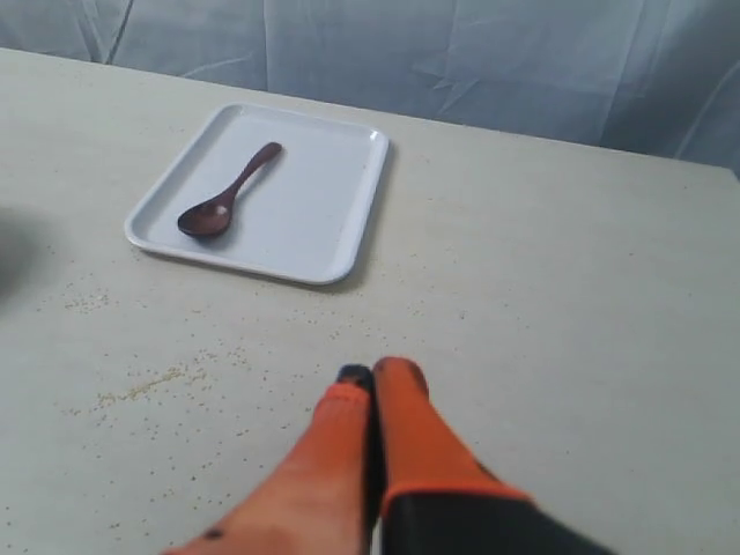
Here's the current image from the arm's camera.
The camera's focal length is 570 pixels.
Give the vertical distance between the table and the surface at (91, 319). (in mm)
~0 millimetres
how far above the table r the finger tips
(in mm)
~227 millimetres
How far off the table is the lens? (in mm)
~332 millimetres
